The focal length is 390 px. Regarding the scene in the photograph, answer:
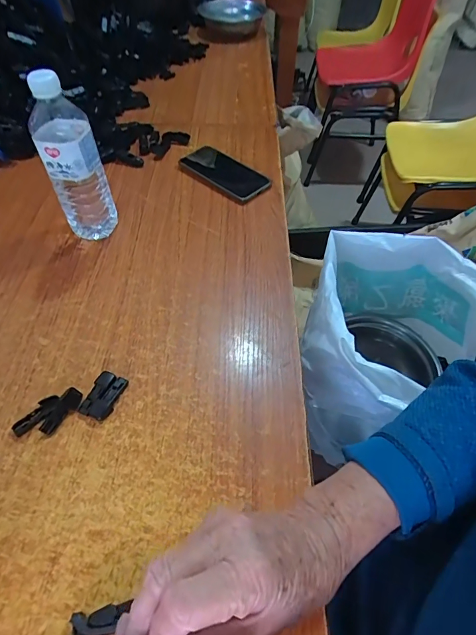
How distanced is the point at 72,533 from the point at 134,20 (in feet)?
3.643

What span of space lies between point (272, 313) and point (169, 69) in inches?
31.22

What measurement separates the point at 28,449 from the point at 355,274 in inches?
20.94

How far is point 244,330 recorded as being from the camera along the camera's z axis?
0.480m

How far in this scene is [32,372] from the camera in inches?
17.34

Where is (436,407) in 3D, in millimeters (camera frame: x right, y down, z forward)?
(159, 72, 310)

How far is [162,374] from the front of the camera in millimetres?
439

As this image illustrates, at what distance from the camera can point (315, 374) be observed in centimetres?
50.8

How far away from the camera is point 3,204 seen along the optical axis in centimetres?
62.0

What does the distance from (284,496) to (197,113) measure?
2.450 feet

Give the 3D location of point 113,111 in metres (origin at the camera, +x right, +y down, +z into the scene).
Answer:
(-0.261, -0.433, 0.812)

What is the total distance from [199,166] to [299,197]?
63.3cm

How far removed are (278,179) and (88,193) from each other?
0.314 metres

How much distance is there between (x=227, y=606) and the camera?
0.194 metres

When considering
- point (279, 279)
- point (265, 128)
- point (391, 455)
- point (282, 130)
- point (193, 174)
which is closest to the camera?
point (391, 455)

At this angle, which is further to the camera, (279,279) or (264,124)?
(264,124)

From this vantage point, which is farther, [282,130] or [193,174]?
[282,130]

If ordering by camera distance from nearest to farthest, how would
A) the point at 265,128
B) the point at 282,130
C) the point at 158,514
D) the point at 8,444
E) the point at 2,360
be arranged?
the point at 158,514 < the point at 8,444 < the point at 2,360 < the point at 265,128 < the point at 282,130

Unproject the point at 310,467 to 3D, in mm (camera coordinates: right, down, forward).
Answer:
(70, 145, 374)

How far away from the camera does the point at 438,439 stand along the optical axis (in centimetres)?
29.3

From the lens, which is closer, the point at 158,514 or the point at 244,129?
the point at 158,514

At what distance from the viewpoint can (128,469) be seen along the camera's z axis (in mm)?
375

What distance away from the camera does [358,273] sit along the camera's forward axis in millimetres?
654
